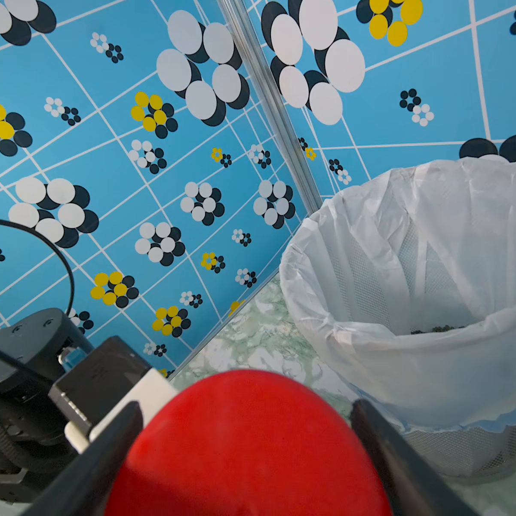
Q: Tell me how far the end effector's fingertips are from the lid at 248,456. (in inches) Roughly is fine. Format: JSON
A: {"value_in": 1}
